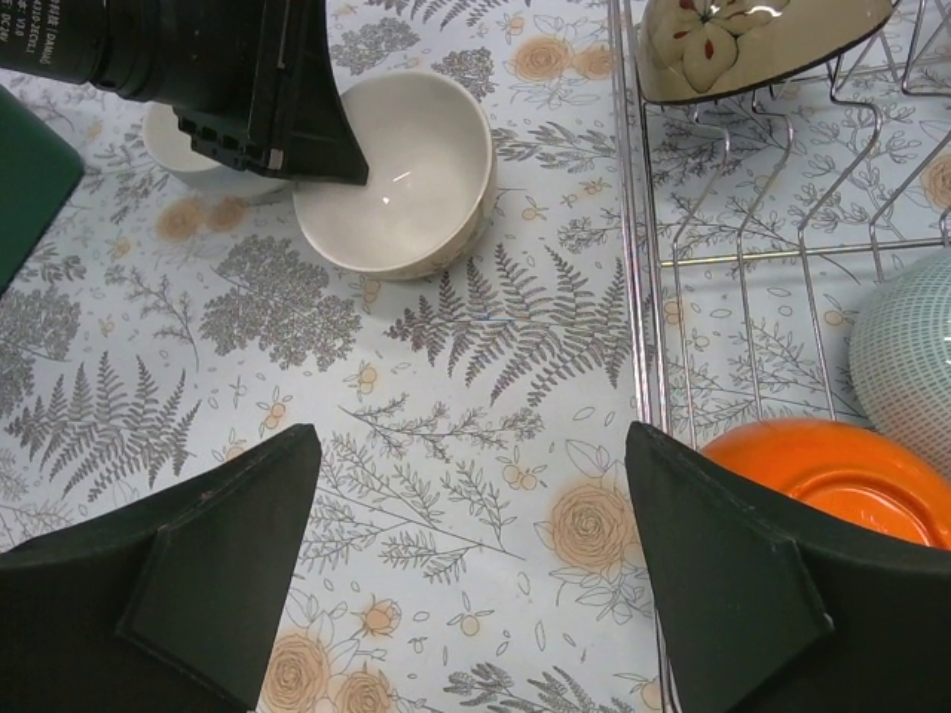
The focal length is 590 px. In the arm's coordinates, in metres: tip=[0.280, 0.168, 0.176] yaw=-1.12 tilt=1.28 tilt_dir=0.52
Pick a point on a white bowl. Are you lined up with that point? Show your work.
White bowl: pixel (202, 174)
Where the gripper would land if lowered straight down: (554, 523)
Offset right in the image ≈ -0.197 m
Offset up in the image ≈ 0.206 m
Image right, in the arm's axes = (cos(yaw), sin(yaw)) = (cos(-1.12), sin(-1.12)) = (0.436, -0.900)
Image up, in the arm's axes = (-sin(yaw), cos(yaw)) = (0.900, 0.436)
Move = offset right × image right + offset up × image up = -0.197 × (0.436, -0.900) + 0.206 × (0.900, 0.436) = (0.100, 0.267) m
Goal = tip + move = (0.280, 0.168) + (0.100, 0.267) = (0.380, 0.435) m
Distance to move = √(0.100² + 0.267²) = 0.285 m
Lined up (within 0.02 m)? 0.285 ≥ 0.02, so no
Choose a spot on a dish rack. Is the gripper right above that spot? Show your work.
Dish rack: pixel (780, 199)
Where the gripper would land if lowered straight down: (554, 523)
Offset right in the image ≈ 0.136 m
Offset up in the image ≈ 0.169 m
Image right, in the arm's axes = (cos(yaw), sin(yaw)) = (cos(-1.12), sin(-1.12)) = (0.436, -0.900)
Image up, in the arm's axes = (-sin(yaw), cos(yaw)) = (0.900, 0.436)
Move = offset right × image right + offset up × image up = 0.136 × (0.436, -0.900) + 0.169 × (0.900, 0.436) = (0.211, -0.049) m
Goal = tip + move = (0.280, 0.168) + (0.211, -0.049) = (0.491, 0.119) m
Distance to move = √(0.211² + (-0.049)²) = 0.217 m
Lined up (within 0.02 m)? 0.217 ≥ 0.02, so no
